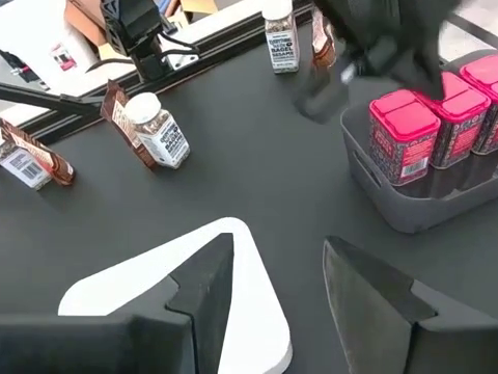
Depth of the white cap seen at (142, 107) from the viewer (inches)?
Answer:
I'd estimate 16.7 in.
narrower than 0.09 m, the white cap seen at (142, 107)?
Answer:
Yep
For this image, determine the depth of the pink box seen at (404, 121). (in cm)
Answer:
33.6 cm.
